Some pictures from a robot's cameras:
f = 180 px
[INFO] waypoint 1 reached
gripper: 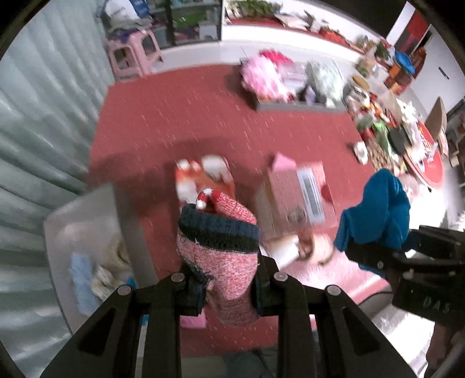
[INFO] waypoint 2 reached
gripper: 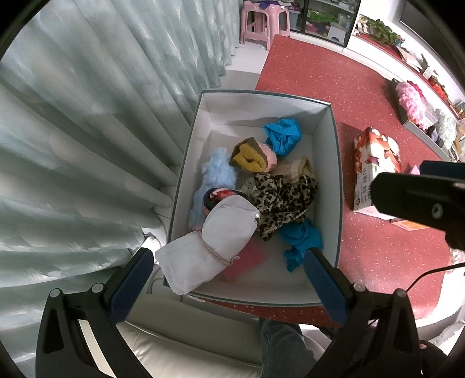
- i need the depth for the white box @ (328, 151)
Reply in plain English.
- The white box @ (328, 151) sits about 22.6 centimetres away.
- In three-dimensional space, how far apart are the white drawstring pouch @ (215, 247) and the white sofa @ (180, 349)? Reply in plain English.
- They're about 42.4 centimetres apart.
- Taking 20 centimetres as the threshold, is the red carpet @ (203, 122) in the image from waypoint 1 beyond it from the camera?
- yes
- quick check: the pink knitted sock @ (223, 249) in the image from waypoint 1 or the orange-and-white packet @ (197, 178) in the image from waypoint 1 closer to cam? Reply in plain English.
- Pretty sure it's the pink knitted sock.
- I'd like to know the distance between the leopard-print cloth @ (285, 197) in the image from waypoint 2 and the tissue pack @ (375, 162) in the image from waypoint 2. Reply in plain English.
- 17.9 centimetres or so.
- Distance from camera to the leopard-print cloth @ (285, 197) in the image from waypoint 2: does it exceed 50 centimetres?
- no
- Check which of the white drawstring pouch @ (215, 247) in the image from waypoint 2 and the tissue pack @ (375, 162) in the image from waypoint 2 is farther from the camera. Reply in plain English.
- The tissue pack is the farther one.
